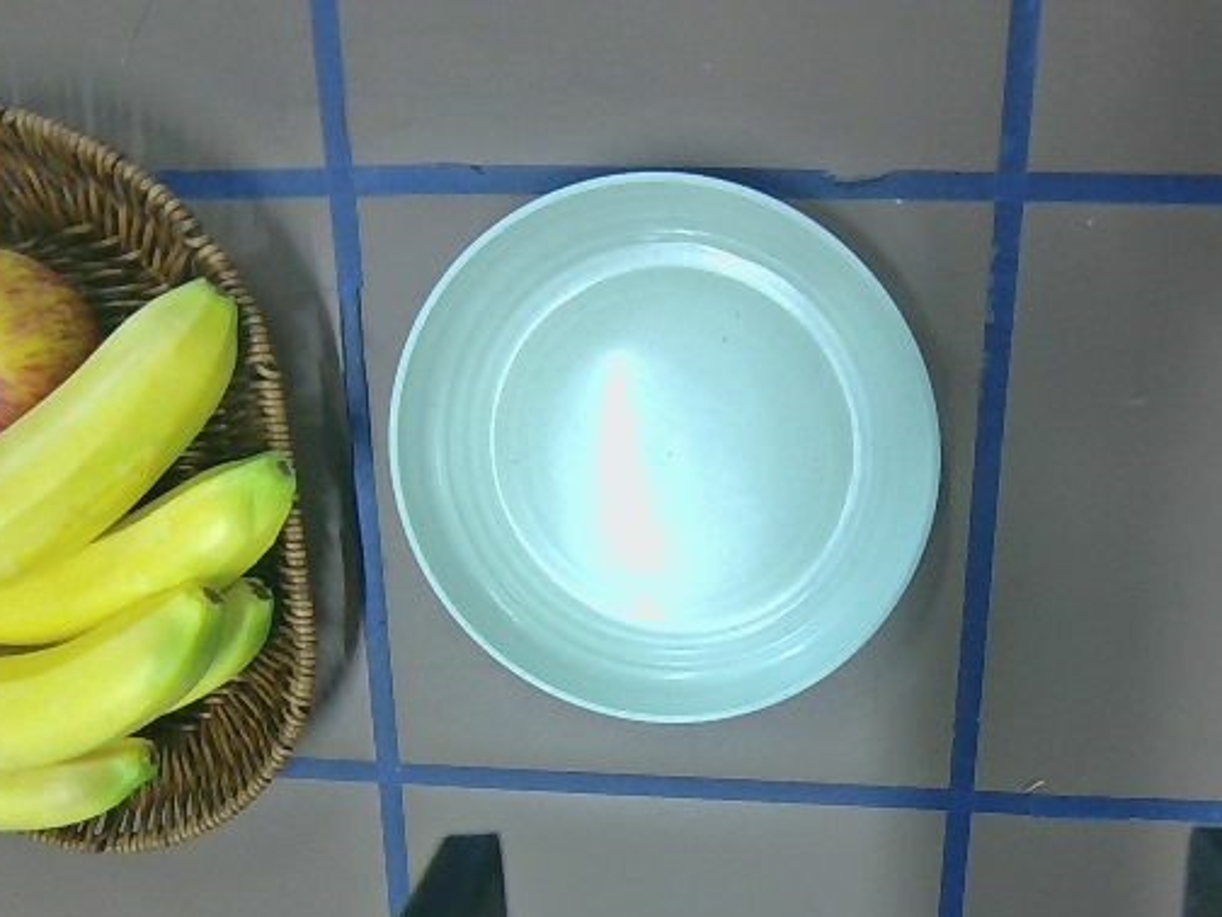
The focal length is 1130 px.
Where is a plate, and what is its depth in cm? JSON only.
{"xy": [663, 450], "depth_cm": 42.1}
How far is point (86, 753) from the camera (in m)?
0.418
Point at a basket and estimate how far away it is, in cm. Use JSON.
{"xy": [54, 195], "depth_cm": 40.1}
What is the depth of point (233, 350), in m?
0.382
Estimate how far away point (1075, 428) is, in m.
0.414
